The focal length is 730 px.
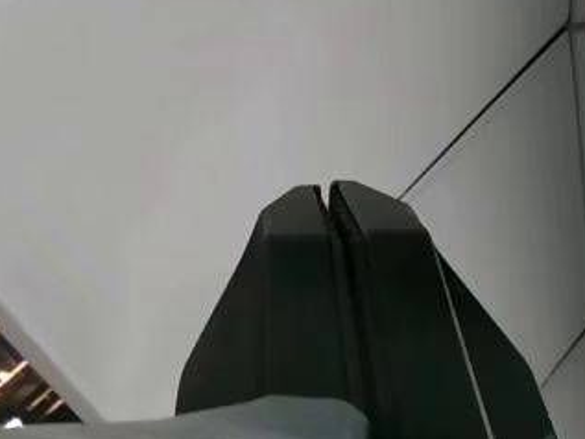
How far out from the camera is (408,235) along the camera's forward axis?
8.1 centimetres

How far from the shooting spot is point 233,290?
8.5 centimetres

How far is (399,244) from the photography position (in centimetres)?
7.9

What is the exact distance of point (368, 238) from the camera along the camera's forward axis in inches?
3.13

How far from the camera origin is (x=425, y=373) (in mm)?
71
